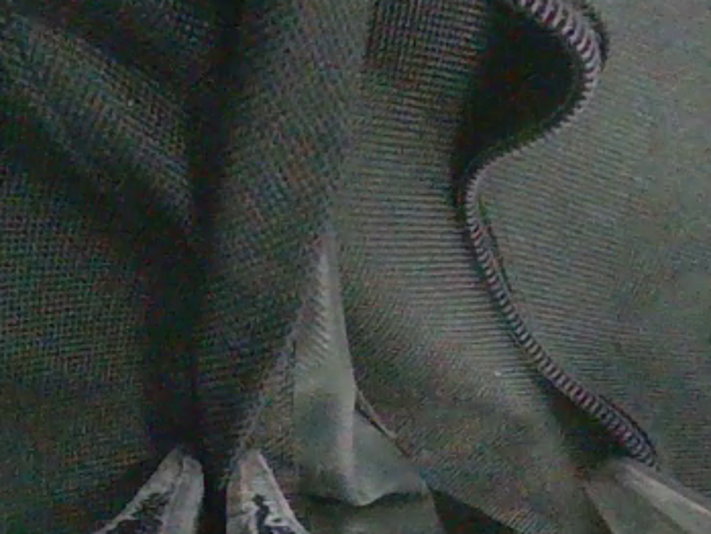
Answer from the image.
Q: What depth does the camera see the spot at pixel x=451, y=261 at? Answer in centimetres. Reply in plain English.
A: The range from the camera to the spot at pixel x=451, y=261 is 14.7 centimetres.
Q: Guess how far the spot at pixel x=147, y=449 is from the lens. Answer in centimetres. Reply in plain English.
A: The spot at pixel x=147, y=449 sits 13.0 centimetres from the camera.
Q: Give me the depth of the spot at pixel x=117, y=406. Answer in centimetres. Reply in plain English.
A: The spot at pixel x=117, y=406 appears at a camera distance of 12.6 centimetres.
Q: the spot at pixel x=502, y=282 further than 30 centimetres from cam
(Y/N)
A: N
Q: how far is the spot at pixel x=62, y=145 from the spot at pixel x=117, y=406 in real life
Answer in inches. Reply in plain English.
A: The estimated distance from the spot at pixel x=62, y=145 to the spot at pixel x=117, y=406 is 1.5 inches.
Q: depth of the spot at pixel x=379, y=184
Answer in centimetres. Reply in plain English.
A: The spot at pixel x=379, y=184 lies at roughly 13.5 centimetres from the camera.
